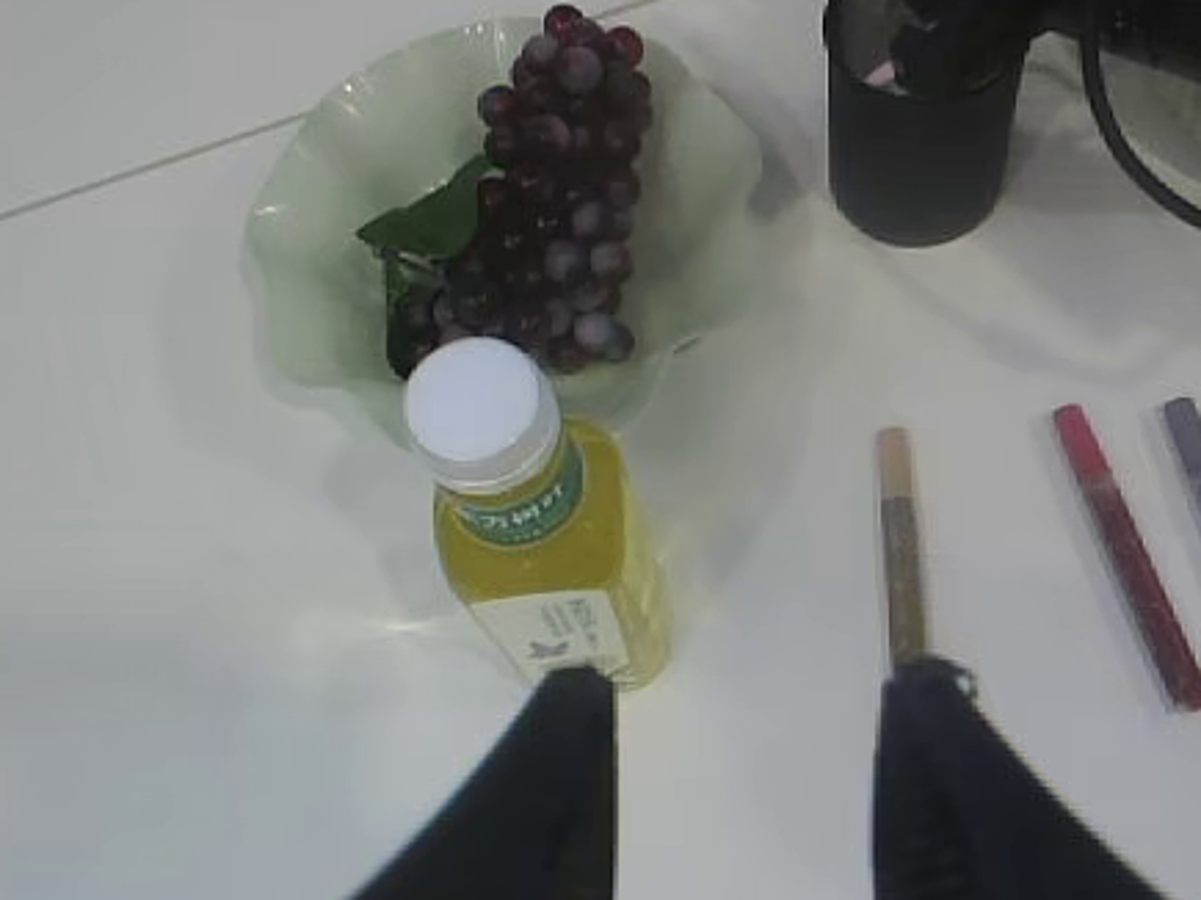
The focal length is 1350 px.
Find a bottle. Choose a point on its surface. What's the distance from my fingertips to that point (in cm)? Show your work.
Where the fingertips would meet: at (745, 760), depth: about 12.0 cm
Bottle: at (542, 542), depth: about 40.6 cm
Ahead = object depth - fingertip depth = 40.6 - 12.0 = 28.6 cm
Right of the fingertips: about -5.5 cm
Down from the fingertips: about 1.0 cm
Distance = sqrt(ahead^2 + right^2 + down^2) = sqrt(28.6^2 + (-5.5)^2 + 1.0^2) = 29.1 cm
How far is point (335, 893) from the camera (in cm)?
50.6
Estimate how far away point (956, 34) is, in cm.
47.5
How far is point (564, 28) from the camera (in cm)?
56.6
